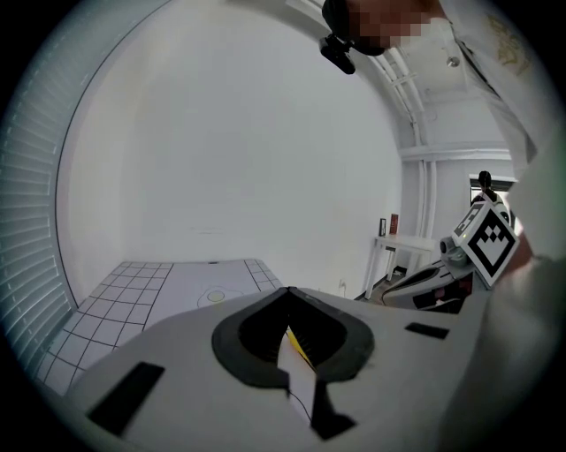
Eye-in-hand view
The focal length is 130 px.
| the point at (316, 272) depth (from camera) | 32.4 in |
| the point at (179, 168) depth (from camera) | 15.7 in |
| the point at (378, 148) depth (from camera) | 44.4 in |
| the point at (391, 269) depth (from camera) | 64.4 in |
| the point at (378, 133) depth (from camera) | 44.3 in |
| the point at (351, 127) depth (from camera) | 33.8 in |
